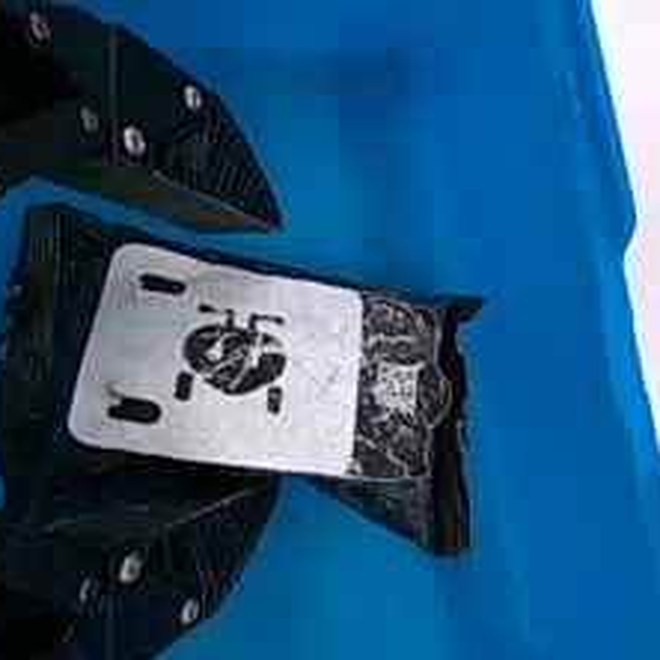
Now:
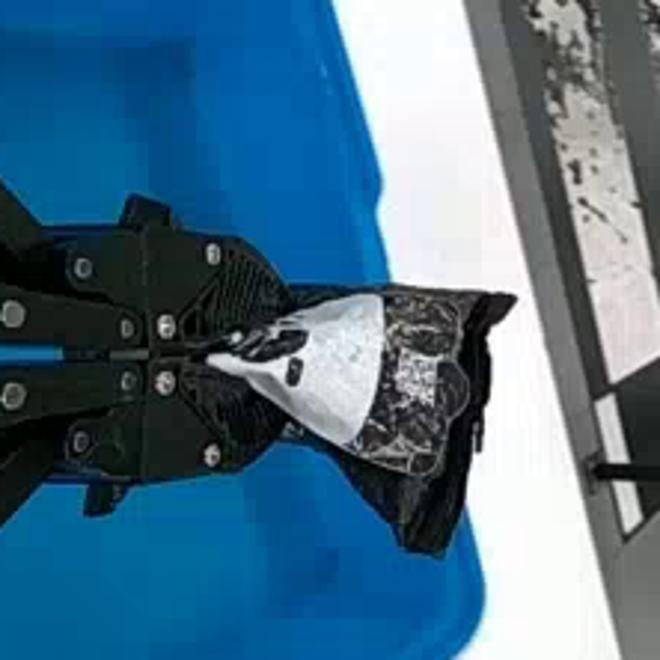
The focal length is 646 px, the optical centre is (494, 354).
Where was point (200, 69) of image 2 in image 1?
[419, 82]
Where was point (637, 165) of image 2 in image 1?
out of view
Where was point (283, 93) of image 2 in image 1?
[517, 107]
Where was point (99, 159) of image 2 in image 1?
[304, 187]
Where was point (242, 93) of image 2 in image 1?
[465, 109]
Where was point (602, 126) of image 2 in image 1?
out of view
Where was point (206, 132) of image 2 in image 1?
[420, 155]
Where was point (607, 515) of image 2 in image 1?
out of view
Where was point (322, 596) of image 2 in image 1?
out of view
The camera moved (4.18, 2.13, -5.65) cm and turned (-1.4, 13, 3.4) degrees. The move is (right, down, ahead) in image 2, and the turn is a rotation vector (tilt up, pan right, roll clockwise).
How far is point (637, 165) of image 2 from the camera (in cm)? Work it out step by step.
In image 1: out of view, so can't triangulate
Depth ≈ 217.6 cm
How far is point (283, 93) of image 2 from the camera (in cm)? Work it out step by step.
In image 1: (517, 107)
Lens distortion: small
Corrected for the turn = (517, 107) rotated by (1.4, -13, -3.4) degrees = (353, 87)
Parallax in x = 353 - 283 = 70 px
Pixels from centre = 353 - 494 = -141 px
Depth = (focal length * move right - pixels from centre * move ahead) / parallax = (646 * 4.18 - (-141) * (-5.65)) / 70 = (2700.28 - 796.65) / 70 = 1903.63 / 70 = 27.2 cm
